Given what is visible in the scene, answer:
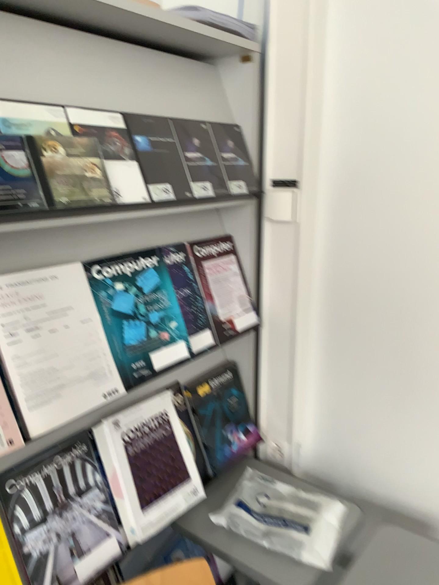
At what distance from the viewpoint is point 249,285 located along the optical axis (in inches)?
53.6

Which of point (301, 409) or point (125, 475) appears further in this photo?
point (301, 409)

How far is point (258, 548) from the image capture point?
1120 mm

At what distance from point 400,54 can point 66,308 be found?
93 cm

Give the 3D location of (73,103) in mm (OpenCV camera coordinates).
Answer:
(-266, -335, 888)

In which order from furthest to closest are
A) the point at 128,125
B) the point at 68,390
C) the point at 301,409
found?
1. the point at 301,409
2. the point at 128,125
3. the point at 68,390

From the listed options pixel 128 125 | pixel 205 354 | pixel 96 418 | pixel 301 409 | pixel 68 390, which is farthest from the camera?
pixel 301 409

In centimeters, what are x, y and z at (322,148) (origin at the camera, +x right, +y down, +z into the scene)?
(27, -36, 125)

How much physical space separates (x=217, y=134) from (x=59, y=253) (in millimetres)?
484

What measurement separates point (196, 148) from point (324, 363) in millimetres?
697

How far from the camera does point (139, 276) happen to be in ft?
3.48

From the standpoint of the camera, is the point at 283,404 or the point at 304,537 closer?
the point at 304,537

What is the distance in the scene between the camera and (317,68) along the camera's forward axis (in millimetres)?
1181

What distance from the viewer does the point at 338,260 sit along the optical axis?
1305 mm

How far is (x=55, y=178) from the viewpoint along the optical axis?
2.60ft

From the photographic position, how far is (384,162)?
1.18 metres

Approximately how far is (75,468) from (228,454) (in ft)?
1.56

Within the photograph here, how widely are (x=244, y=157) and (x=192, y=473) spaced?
0.81m

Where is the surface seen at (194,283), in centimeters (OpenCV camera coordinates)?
(-6, -1, 120)

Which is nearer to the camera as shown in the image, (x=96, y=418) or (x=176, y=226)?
(x=96, y=418)

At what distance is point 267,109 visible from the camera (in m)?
1.35

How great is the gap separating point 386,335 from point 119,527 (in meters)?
0.79

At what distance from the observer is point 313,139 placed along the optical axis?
1224 millimetres
